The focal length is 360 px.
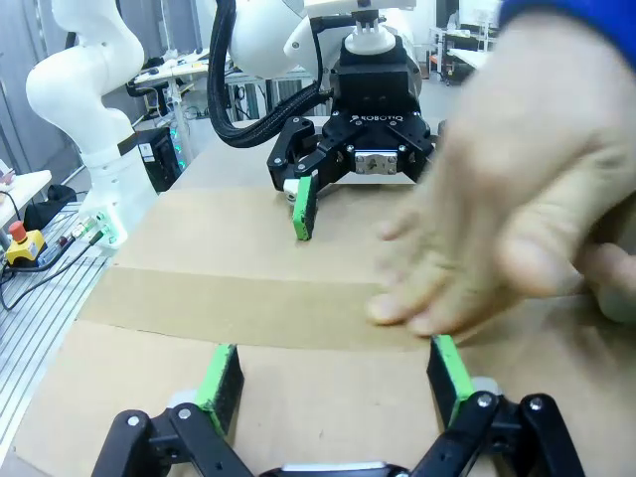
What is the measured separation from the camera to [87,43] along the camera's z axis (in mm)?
427

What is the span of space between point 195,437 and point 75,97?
54.4cm

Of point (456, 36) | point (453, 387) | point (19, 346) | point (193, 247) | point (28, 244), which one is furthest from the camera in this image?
point (456, 36)

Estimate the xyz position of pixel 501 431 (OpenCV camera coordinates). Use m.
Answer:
(0.054, 0.055, 0.087)

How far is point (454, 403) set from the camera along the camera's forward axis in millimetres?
102

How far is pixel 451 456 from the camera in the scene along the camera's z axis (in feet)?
0.243

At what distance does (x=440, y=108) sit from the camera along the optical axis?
314.2 centimetres

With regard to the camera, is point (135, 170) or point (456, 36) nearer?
point (135, 170)

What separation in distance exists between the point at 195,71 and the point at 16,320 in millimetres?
1602

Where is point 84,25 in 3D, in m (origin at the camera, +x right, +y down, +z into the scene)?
(-0.375, -0.357, 0.402)

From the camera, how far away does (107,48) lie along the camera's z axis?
45.5 centimetres

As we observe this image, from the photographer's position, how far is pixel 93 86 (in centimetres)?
44.5

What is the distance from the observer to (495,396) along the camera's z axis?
0.316 feet

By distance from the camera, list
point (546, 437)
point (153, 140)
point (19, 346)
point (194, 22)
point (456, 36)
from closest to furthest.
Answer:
point (546, 437)
point (19, 346)
point (153, 140)
point (456, 36)
point (194, 22)

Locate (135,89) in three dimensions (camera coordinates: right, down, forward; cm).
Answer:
(-113.1, -97.7, 185.3)

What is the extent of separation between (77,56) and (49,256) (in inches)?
16.82

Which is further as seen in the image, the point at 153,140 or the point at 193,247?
the point at 153,140

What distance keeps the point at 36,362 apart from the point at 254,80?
1.731 meters

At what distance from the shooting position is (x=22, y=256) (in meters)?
0.584

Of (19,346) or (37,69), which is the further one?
(19,346)

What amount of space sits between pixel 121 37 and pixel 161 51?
4.492 meters

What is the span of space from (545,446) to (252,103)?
8.312 feet

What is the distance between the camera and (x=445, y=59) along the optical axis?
3.596 metres
